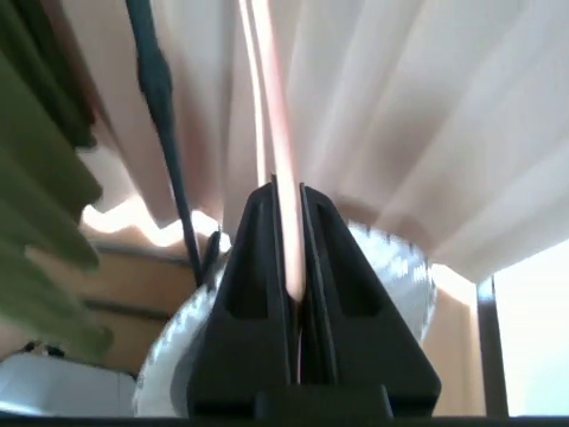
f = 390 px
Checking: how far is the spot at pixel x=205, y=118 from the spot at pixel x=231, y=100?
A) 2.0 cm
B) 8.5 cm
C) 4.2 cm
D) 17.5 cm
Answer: B
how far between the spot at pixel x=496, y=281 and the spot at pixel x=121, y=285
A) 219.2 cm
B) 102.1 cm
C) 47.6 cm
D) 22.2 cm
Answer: B
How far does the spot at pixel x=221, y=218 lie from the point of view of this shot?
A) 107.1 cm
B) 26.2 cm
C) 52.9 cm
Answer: A
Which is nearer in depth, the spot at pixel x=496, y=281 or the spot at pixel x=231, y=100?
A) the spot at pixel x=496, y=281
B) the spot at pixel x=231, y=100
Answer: B
